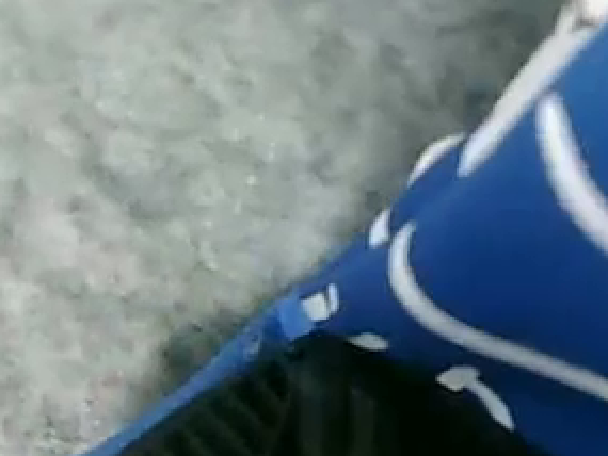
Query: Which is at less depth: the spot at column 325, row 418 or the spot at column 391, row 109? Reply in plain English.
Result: The spot at column 391, row 109, by the look of it.
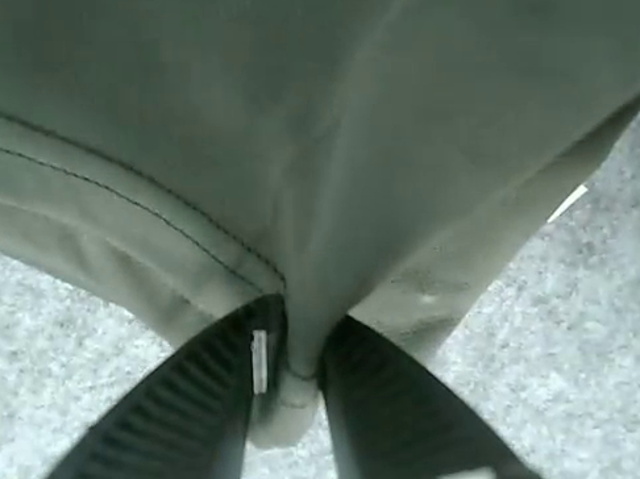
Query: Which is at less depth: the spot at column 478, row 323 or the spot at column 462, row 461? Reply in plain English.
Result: The spot at column 462, row 461, by the look of it.
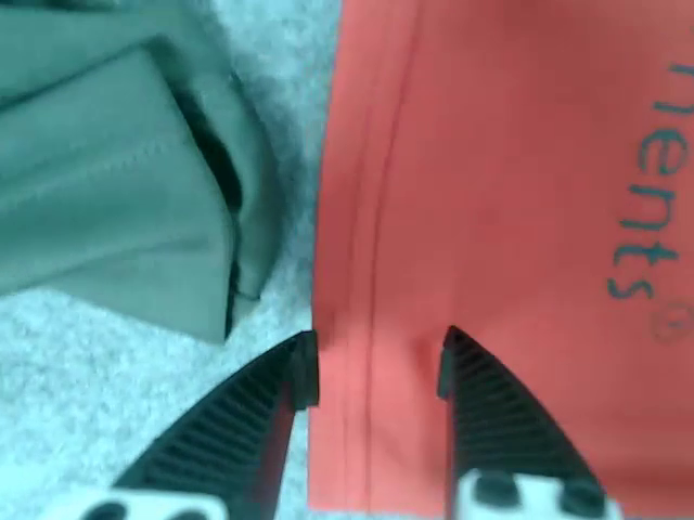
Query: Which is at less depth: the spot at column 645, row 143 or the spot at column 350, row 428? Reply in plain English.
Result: The spot at column 645, row 143, by the look of it.
